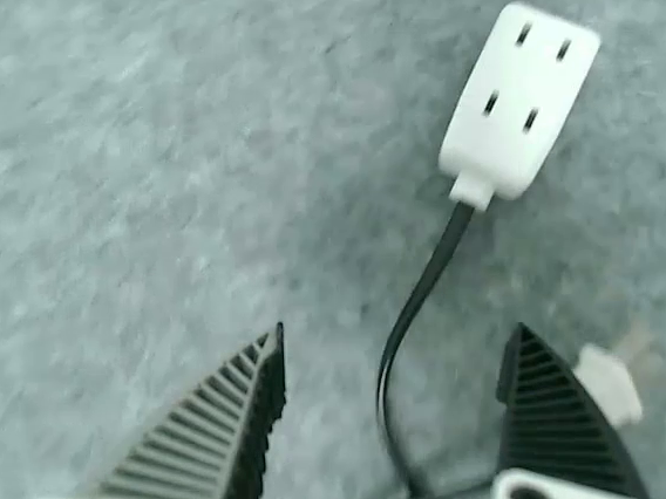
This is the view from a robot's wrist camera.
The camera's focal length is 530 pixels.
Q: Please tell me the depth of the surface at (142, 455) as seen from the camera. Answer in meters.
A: 0.08 meters
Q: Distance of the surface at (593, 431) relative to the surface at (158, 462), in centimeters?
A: 7 centimeters
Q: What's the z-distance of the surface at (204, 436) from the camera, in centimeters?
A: 9 centimeters
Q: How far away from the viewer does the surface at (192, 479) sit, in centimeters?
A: 8 centimeters
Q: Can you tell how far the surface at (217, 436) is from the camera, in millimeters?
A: 87 millimeters
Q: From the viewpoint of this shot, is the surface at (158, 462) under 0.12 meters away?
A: yep
